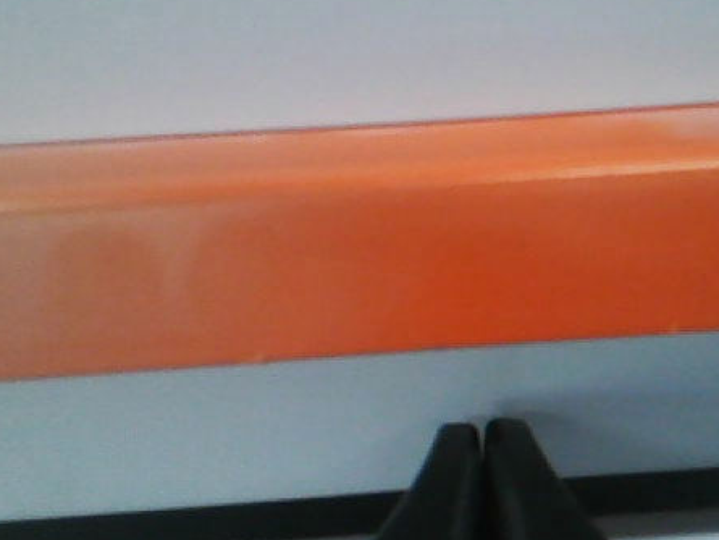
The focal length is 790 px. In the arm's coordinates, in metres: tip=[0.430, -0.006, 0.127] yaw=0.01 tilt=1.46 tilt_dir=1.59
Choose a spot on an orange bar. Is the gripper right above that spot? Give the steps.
Orange bar: at (500, 233)
Going straight down, the gripper lands at: (480, 474)
Error right in the picture ≈ 0.004 m
Error up in the picture ≈ -0.003 m
Picture right, in the arm's axes = (cos(yaw), sin(yaw)) = (cos(0.01), sin(0.01)) = (1.000, 0.010)
Picture up, in the arm's axes = (-sin(yaw), cos(yaw)) = (-0.010, 1.000)
Move = error right * picture right + error up * picture up = 0.004 * (1.000, 0.010) + (-0.003) * (-0.010, 1.000) = (0.004, -0.003) m
Goal = tip + move = (0.430, -0.006) + (0.004, -0.003) = (0.434, -0.009) m
Length of the move = sqrt(0.004^2 + (-0.003)^2) = 0.005 m
Lined up (within 0.02 m)? 0.005 < 0.02, so yes
